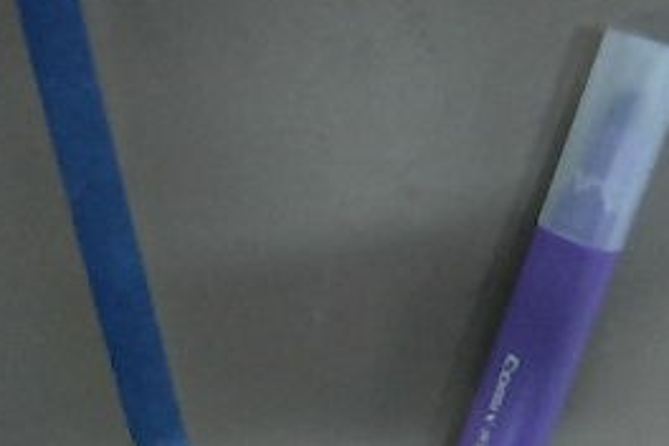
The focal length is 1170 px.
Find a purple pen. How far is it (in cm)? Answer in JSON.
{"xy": [634, 84], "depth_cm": 19.6}
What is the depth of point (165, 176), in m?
0.196
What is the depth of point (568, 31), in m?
0.194
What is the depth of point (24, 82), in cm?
18.9
